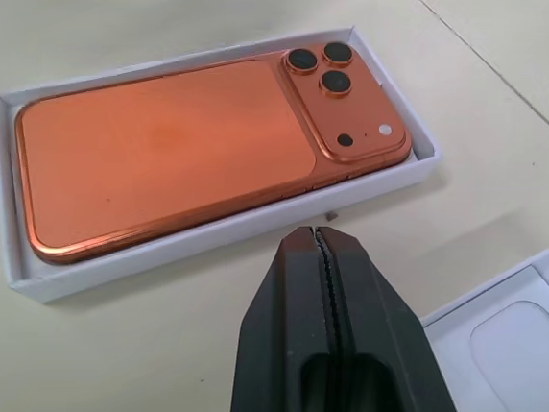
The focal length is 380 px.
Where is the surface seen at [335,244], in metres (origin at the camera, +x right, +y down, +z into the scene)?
(0.013, 0.008, 0.081)

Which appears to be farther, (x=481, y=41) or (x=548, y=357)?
(x=481, y=41)

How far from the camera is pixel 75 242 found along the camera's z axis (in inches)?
5.53

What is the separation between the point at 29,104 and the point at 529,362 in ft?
0.797

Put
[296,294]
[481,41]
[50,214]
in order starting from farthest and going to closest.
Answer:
1. [481,41]
2. [50,214]
3. [296,294]

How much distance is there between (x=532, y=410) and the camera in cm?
14.4

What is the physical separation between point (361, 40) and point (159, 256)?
170mm

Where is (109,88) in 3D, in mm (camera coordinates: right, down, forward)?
(-77, -55, 178)

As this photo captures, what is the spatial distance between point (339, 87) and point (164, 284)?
12.3 centimetres

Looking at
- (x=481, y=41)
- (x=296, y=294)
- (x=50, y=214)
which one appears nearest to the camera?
(x=296, y=294)

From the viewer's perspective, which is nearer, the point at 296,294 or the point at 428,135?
the point at 296,294

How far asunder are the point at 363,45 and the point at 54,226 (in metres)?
0.189

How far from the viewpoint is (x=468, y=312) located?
161 mm

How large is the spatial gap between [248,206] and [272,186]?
13 mm

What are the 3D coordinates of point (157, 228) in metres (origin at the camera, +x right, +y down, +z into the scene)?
(-0.045, 0.009, 0.147)

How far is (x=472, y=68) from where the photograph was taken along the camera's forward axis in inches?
9.75

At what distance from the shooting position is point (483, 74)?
245mm

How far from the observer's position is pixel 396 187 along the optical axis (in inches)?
7.37

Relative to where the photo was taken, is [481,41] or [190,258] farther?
[481,41]

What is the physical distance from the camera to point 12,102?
0.184 metres

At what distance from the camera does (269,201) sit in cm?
16.1

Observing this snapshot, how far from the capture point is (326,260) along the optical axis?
7.7 centimetres

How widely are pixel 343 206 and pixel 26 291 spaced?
5.30 inches
